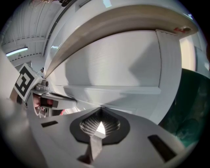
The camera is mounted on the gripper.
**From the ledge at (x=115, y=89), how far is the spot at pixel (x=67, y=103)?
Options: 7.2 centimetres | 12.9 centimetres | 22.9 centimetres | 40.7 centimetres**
12.9 centimetres

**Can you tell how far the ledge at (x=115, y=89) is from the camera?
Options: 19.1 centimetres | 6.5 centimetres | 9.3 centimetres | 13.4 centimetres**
9.3 centimetres

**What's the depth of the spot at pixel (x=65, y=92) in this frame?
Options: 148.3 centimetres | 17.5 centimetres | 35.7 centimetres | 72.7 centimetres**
17.5 centimetres

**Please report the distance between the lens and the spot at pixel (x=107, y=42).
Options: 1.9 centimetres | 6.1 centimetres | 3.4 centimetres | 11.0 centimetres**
6.1 centimetres

